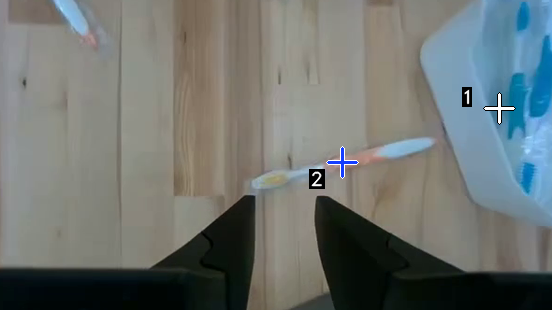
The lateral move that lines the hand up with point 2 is 0.07 m right.
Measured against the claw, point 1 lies right.
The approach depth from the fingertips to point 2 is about 0.16 m.
